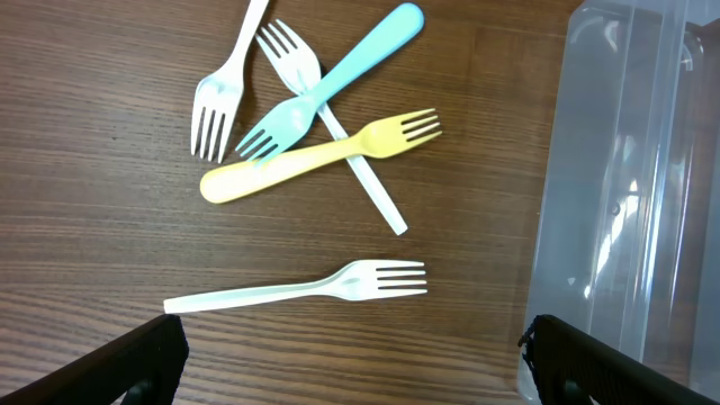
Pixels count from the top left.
I need to know if the white fork at 298,289 is closer than 400 millimeters to the camera.
Yes.

Compute the depth of the surface at 501,126 in camera coordinates. In millimeters, please.
259

What is the depth value of the blue fork at 336,74, in millimeters?
235

Please tell me whether the surface at 600,369 or the surface at 367,366 is farther from the camera.
surface at 367,366

What's the distance to the surface at 143,162 from the camera position, in millimeters?
233

quick q: the yellow fork at 321,154 under 100 millimeters from the cam?
No.

How far away from the viewer does the surface at 368,59 sit, in millimeters?
241

